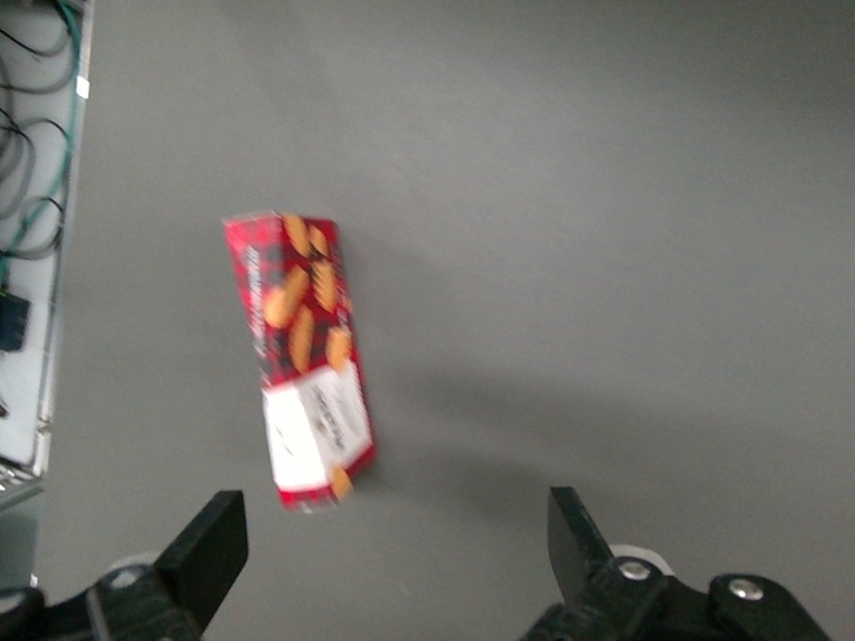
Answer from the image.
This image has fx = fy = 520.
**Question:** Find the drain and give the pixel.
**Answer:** can't see any drain

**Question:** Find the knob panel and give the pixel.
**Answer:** not found

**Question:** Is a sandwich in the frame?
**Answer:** no

